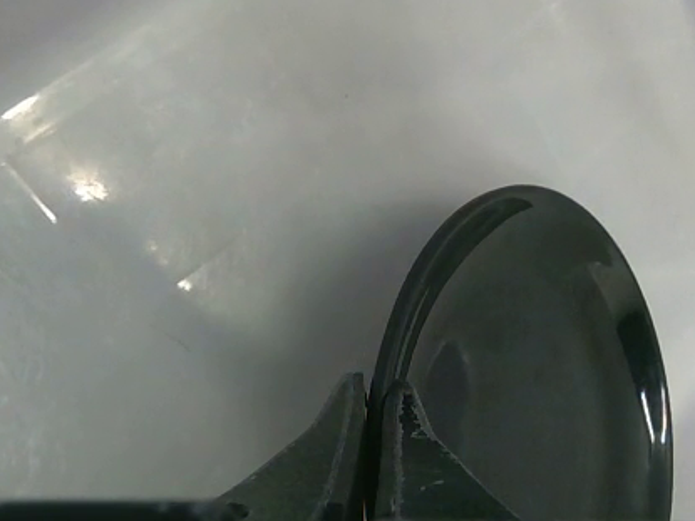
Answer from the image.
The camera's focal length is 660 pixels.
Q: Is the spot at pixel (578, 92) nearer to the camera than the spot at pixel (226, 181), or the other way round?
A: The spot at pixel (226, 181).
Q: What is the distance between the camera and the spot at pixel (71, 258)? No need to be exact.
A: 19 centimeters.
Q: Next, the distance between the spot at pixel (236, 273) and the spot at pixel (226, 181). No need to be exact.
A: 3 centimeters.
